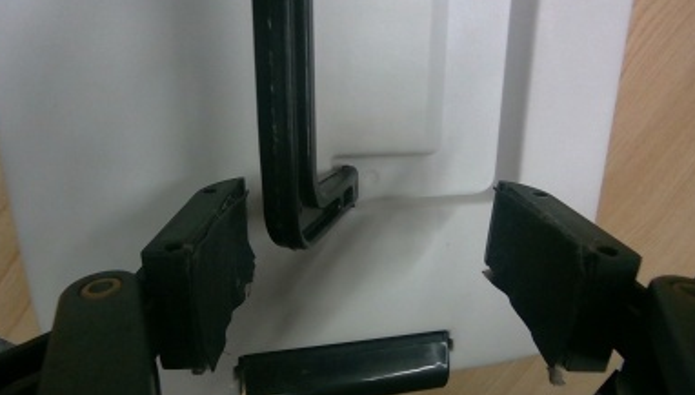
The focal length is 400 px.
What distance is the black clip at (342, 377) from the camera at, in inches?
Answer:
5.0
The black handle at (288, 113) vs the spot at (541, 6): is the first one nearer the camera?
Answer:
yes
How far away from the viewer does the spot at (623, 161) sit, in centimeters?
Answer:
16.5
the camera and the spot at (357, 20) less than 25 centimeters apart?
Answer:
yes
